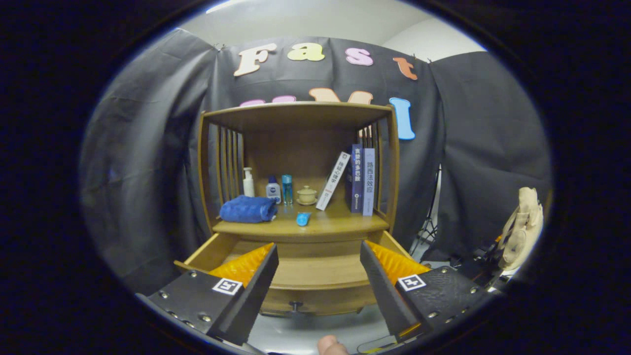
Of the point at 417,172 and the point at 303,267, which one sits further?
the point at 417,172

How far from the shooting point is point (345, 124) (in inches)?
23.20

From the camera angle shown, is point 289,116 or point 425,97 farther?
point 425,97

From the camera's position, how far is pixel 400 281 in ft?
0.22

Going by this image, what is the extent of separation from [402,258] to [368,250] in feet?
0.10

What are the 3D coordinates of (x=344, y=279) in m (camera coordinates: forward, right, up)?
(0.349, 0.066, -0.285)

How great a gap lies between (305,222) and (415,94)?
116.8 cm

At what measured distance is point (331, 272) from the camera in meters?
0.38

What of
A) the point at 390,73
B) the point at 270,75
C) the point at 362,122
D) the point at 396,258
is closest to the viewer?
the point at 396,258

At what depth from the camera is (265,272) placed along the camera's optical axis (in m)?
0.09

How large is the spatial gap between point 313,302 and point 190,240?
31.04 inches

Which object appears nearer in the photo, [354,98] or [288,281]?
[288,281]

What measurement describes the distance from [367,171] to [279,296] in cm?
47.1

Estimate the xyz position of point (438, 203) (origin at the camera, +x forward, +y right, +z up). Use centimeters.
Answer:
(98.1, 91.2, -17.3)

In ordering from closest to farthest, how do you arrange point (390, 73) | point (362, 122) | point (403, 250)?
point (403, 250), point (362, 122), point (390, 73)

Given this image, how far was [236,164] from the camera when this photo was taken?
1.931ft

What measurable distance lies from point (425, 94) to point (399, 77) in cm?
24.8

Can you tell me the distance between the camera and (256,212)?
1.451 ft

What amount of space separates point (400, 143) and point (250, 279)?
0.98 meters

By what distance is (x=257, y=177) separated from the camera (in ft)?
2.33

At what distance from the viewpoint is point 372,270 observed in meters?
0.10

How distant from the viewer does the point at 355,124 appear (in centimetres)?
60.1

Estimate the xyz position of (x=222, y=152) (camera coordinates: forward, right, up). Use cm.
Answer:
(48.8, -34.5, 13.0)
